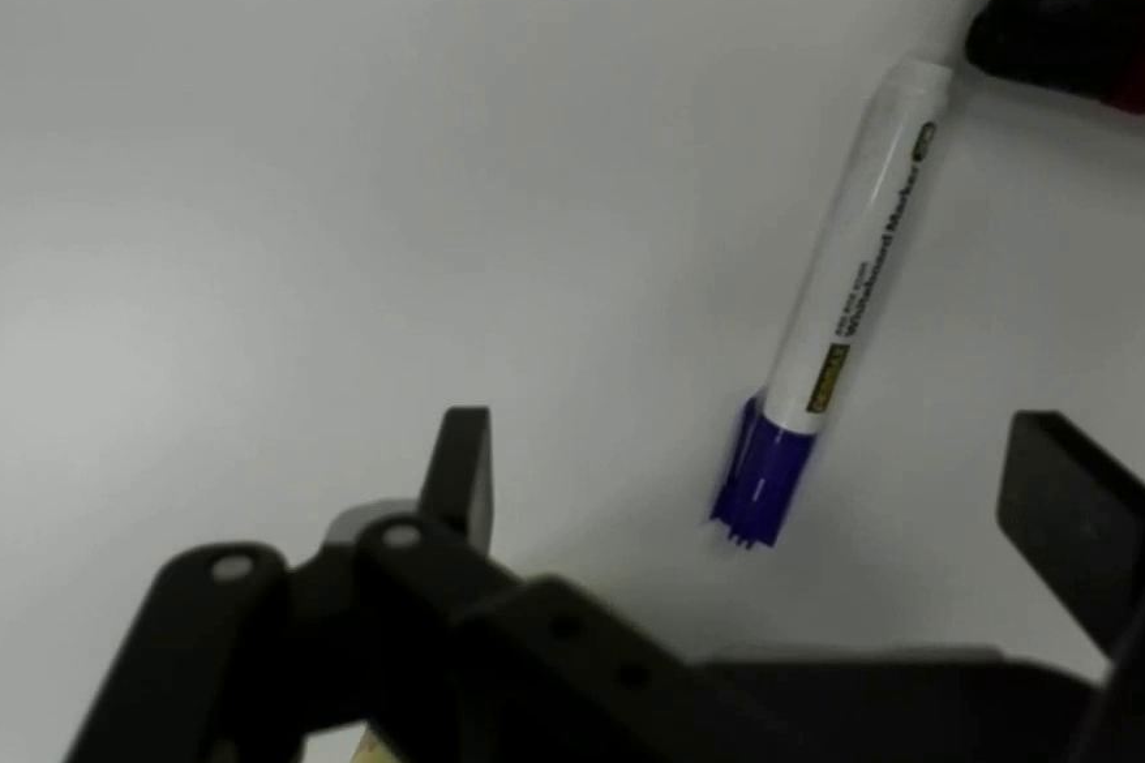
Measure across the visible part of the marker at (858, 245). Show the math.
Actual size: about 13.2 cm
Edges: (737, 541), (933, 64)
Size in pixels = sqrt((933 - 737)^2 + (541 - 64)^2) = 516 px
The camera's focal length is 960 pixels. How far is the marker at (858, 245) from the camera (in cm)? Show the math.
Distance from the camera = focal length * actual size / size in pixels = 960 * 13.2 / 516 = 24.6 cm
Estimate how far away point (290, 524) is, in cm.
29.0
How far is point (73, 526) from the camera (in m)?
0.30
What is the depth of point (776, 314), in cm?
25.1
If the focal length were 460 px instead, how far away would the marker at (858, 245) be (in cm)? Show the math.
Distance from the camera = focal length * actual size / size in pixels = 460 * 13.2 / 516 = 11.8 cm
